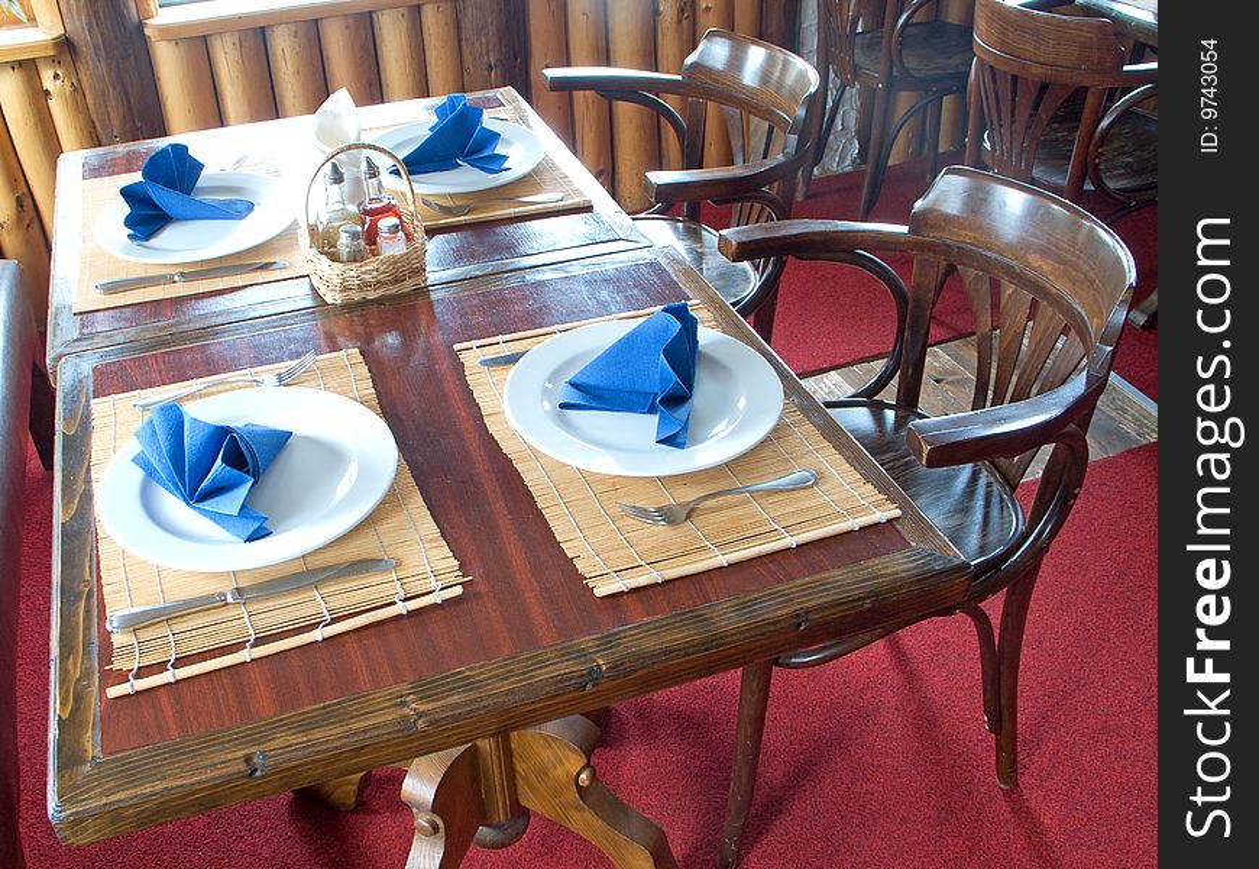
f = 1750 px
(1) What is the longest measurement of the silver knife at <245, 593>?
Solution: About 0.23 m
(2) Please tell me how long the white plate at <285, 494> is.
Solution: About 0.25 m
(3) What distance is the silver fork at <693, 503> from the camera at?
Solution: About 1.46 m
